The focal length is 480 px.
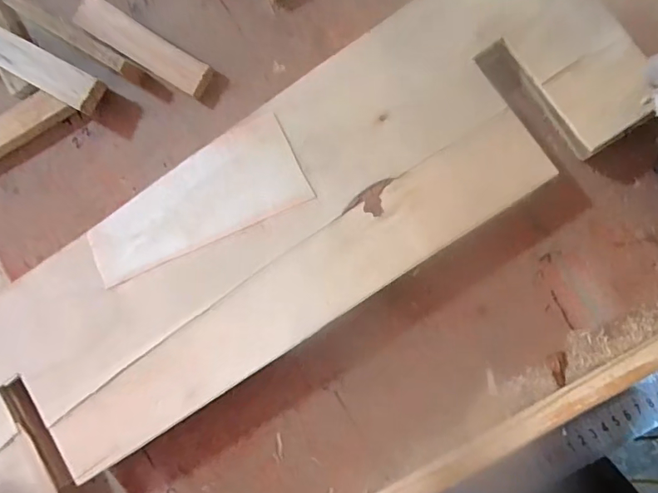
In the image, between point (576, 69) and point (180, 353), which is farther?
point (180, 353)

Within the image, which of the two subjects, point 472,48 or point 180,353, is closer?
point 472,48

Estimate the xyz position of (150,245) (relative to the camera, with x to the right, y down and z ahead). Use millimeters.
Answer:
(-167, -1, 460)

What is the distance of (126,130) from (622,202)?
488 mm

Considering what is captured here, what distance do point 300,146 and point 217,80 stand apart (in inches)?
4.96

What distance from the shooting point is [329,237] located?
0.430 m

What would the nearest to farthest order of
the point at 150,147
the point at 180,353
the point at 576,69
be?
the point at 576,69
the point at 180,353
the point at 150,147

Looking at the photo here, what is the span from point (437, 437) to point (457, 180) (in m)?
0.240

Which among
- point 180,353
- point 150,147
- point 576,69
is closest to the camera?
point 576,69

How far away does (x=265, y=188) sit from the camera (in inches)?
17.54

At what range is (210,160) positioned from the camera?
0.457 meters

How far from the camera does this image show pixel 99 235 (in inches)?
18.41

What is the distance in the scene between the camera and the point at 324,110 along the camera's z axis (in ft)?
1.426

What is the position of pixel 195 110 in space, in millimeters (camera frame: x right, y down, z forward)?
(-137, -140, 499)

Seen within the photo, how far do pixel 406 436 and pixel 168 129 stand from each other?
387 mm

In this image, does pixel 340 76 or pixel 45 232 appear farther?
pixel 45 232

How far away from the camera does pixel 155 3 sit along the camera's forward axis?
50.7 cm

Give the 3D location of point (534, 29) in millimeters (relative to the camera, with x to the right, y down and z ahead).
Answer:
(176, -185, 399)

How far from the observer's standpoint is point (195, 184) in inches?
18.13

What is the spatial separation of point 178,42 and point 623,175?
447 mm

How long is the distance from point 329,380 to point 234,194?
0.650ft

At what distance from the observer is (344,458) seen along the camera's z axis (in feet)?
1.551

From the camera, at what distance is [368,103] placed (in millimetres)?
426
